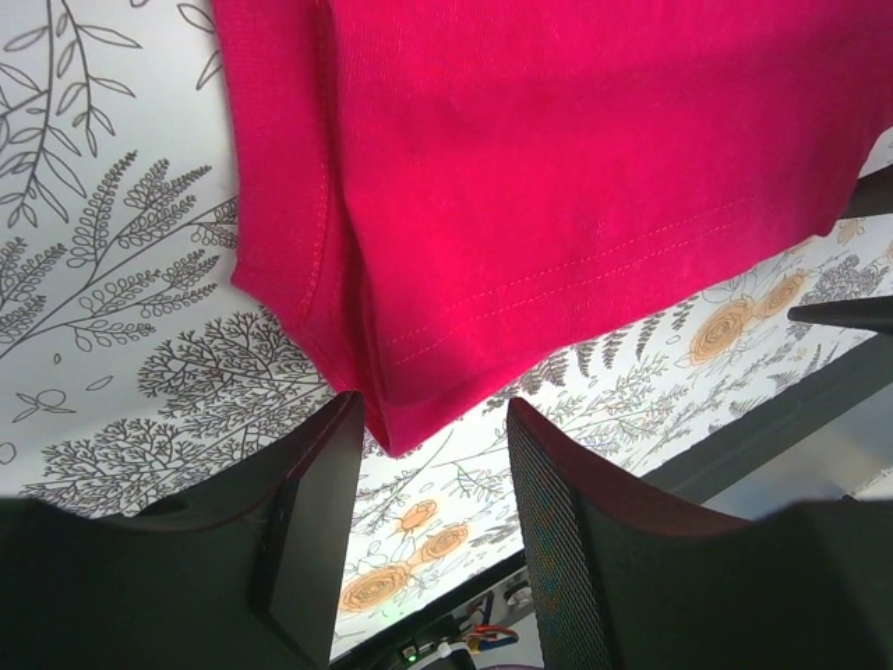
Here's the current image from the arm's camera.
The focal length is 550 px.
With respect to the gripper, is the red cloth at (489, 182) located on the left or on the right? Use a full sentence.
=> With the gripper as reference, the red cloth at (489, 182) sits to the right.
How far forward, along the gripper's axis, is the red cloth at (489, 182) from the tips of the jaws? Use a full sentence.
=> Along the tool axis, the red cloth at (489, 182) sits beyond the tool tip by 3.6 centimetres.
